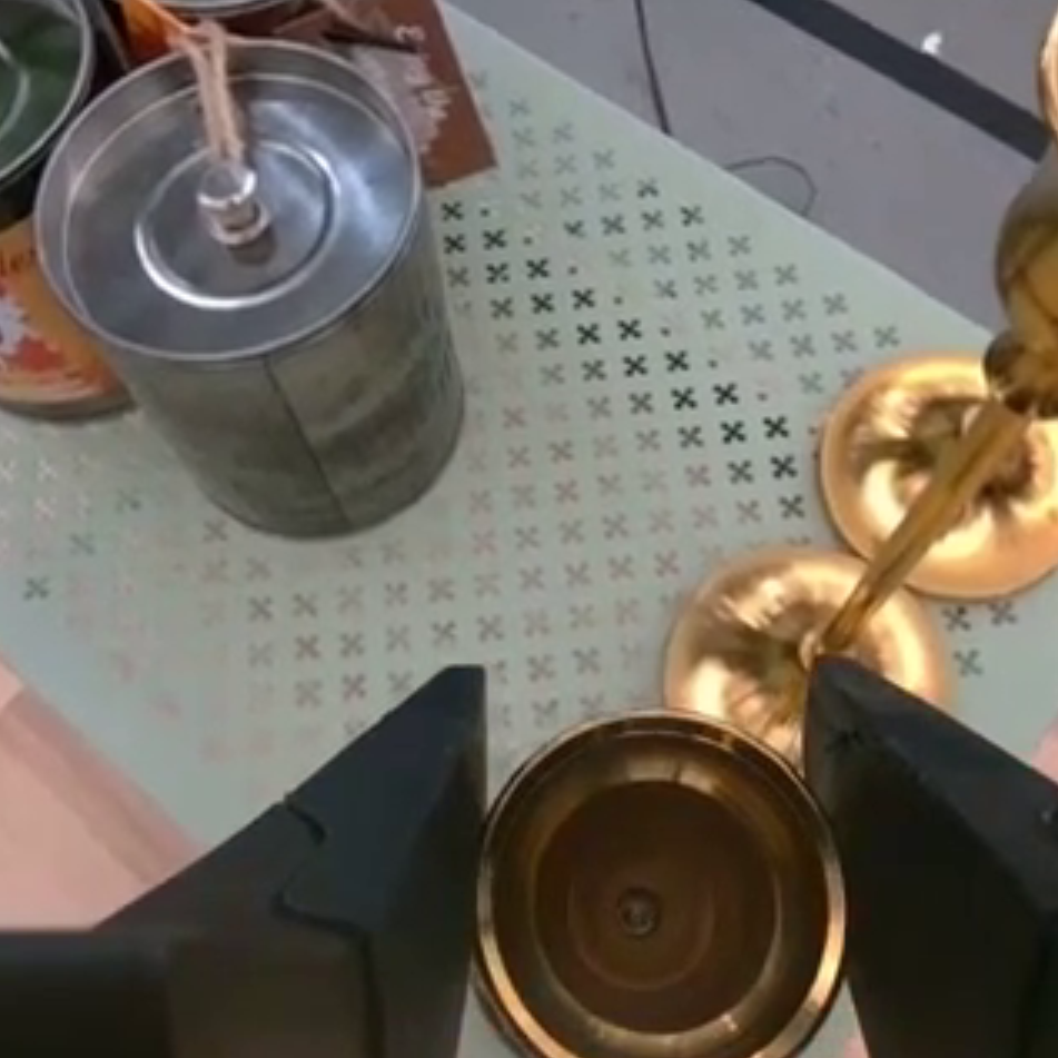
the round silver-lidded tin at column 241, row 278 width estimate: 6.9 centimetres
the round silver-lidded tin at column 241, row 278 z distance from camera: 20.8 centimetres
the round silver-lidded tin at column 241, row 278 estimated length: 11.2 centimetres
